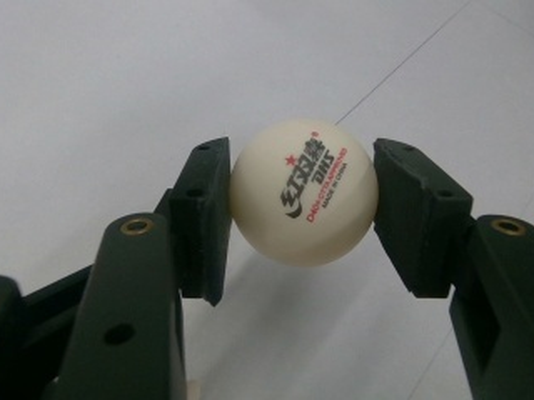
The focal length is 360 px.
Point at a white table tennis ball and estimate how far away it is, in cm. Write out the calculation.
Position in the image: (304, 177)
Edge pixels: (303, 120), (303, 265)
Size in the image = 265 - 120 = 145 px
True size ≈ 4.2 cm
Depth = focal length * true size / size in the image = 360 * 4.2 / 145 = 10.4 cm
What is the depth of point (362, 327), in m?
0.134
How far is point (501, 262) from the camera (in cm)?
6.7
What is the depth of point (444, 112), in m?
0.187
